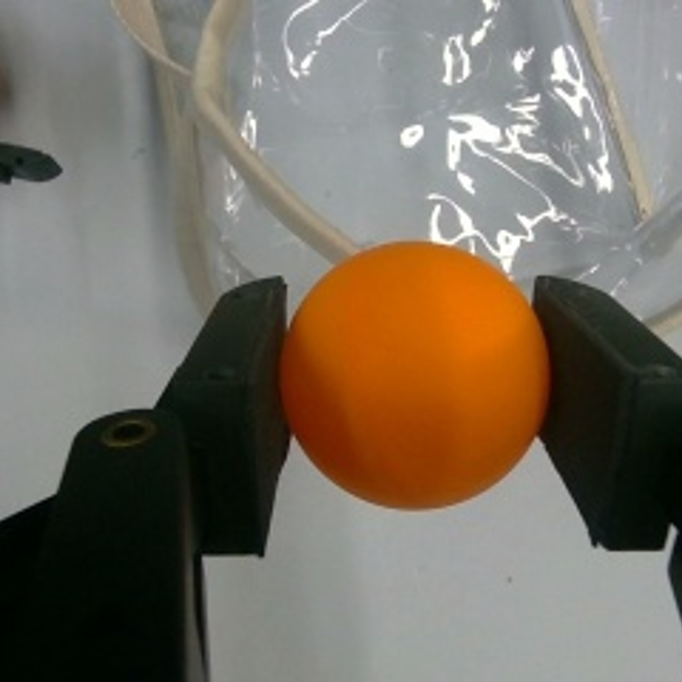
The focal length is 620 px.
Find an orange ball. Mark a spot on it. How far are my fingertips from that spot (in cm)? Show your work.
Where the fingertips would meet: at (414, 376), depth ≈ 11.2 cm
Orange ball: at (413, 370), depth ≈ 8.4 cm
Forward = object depth - fingertip depth = 8.4 - 11.2 = -2.8 cm
Right of the fingertips ≈ -0.2 cm
Down from the fingertips ≈ -0.2 cm
Straight-line distance = √(forward² + right² + down²) = √((-2.8)² + (-0.2)² + (-0.2)²) = 2.8 cm
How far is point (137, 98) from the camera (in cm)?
35.5
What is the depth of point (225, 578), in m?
0.32
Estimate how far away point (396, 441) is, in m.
0.09
